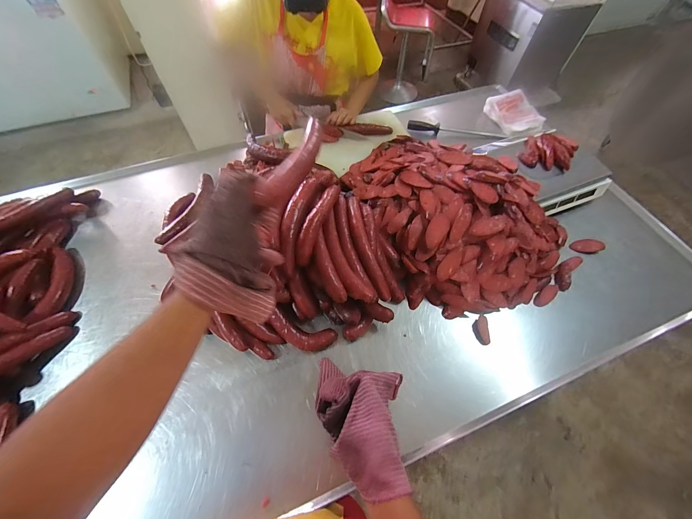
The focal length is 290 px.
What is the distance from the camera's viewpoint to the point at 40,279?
74.1cm

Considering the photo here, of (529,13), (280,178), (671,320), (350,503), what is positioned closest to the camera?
(280,178)

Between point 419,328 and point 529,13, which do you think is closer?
point 419,328

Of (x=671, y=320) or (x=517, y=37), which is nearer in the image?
(x=671, y=320)

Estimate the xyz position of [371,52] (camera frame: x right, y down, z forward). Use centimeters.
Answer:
(8.8, -70.9, 99.7)

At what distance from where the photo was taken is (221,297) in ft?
1.22

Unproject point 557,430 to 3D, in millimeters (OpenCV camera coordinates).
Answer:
(1008, 818, 1387)

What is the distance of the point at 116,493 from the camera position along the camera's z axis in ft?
1.78

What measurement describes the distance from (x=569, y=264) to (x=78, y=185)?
152.2 cm

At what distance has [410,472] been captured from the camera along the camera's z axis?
1.25 metres

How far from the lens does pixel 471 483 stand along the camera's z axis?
127.5cm

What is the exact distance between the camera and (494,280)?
0.74m

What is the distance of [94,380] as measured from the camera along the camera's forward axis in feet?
0.94

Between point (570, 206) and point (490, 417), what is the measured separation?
0.70 meters

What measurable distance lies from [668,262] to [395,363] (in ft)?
2.70

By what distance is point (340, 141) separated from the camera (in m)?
1.05

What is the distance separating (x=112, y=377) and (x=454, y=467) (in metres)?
1.48

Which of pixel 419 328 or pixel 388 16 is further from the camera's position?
pixel 388 16

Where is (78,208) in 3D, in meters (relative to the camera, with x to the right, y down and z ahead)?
(-0.796, -0.151, 0.863)

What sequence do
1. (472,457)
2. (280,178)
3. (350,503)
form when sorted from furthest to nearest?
(472,457), (350,503), (280,178)

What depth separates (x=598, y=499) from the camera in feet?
4.27

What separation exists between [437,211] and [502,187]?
176mm

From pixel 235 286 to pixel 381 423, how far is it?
1.087 ft
